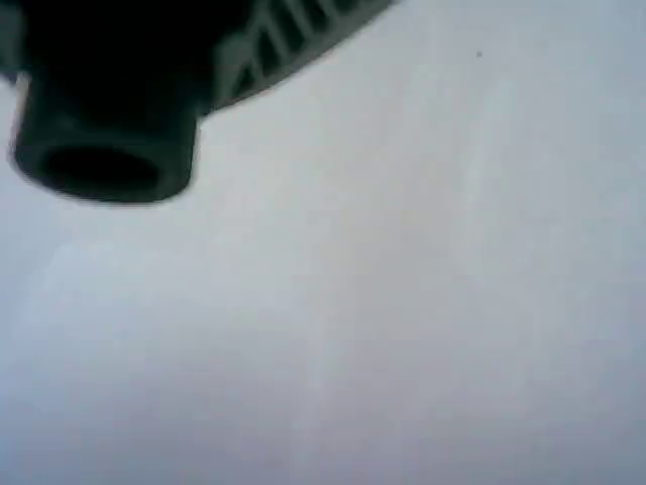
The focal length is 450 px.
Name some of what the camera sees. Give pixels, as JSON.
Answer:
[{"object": "black sleeve", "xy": [101, 132]}]

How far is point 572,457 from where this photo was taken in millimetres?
225

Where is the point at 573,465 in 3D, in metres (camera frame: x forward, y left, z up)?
(0.226, -0.119, -0.110)

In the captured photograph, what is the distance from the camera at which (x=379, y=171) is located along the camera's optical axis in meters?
0.20

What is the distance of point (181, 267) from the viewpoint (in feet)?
0.69

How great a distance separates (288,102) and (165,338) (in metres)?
0.12

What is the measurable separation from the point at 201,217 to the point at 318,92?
7.6 centimetres

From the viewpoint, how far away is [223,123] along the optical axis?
0.20 metres

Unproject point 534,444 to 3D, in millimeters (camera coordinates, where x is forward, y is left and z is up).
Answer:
(224, -98, -98)

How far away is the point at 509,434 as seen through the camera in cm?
22.3

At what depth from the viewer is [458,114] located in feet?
0.63

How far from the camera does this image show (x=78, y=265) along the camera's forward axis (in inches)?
8.35

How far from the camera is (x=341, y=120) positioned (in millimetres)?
194

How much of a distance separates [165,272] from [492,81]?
166mm

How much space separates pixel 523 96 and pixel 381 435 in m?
0.17
